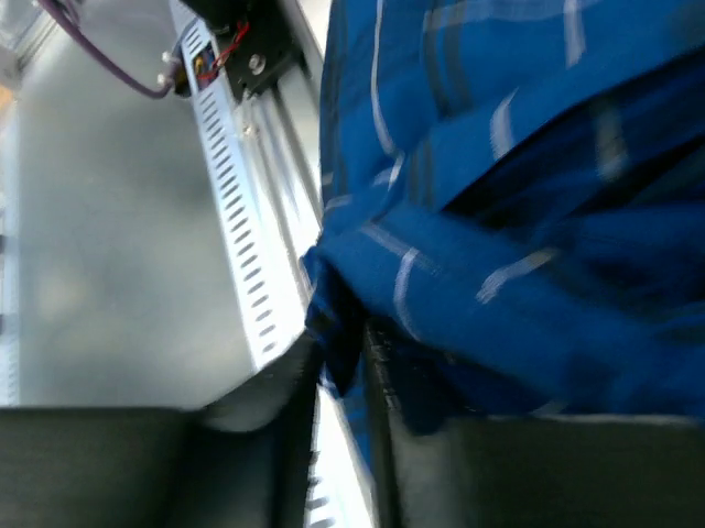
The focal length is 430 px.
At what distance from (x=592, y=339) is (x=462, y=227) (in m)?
0.044

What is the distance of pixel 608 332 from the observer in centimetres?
10.8

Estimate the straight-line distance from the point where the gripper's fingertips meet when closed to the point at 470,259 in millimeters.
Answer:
53

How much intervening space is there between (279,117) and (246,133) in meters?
0.034

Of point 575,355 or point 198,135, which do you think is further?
point 198,135

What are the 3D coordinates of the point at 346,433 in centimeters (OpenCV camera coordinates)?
(-0.3, 9.3, 24.2)

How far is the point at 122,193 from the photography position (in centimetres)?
43.0

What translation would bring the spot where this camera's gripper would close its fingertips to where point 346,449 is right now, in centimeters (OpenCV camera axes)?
(0.0, 8.1, 9.1)

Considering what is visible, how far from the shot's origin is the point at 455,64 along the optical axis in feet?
0.495

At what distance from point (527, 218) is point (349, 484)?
178mm

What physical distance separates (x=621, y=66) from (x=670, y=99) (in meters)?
0.017

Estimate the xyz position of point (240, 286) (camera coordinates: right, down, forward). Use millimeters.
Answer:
(-81, 14, 312)

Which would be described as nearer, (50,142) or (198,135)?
(198,135)

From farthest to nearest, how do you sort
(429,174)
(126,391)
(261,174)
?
1. (126,391)
2. (261,174)
3. (429,174)

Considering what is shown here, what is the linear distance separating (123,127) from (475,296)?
471 mm

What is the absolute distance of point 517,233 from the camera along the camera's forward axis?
0.129 m

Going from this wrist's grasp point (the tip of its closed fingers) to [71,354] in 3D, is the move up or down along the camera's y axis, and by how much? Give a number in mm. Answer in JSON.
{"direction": "down", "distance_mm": 65}

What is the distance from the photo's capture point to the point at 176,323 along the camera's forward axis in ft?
1.121

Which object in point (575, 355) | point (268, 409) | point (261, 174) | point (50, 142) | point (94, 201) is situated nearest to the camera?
point (268, 409)

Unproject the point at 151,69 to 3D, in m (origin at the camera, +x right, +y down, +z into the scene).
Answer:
(-0.214, -0.211, 0.454)

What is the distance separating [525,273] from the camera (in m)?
0.114

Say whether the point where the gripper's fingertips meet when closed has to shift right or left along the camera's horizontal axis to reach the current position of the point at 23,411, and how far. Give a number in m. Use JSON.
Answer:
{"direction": "left", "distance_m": 0.022}

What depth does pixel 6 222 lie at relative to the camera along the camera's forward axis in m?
0.576

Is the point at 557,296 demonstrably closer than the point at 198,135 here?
Yes

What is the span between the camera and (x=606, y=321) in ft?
0.358

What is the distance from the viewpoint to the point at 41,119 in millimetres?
590

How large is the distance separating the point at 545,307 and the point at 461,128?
0.197ft
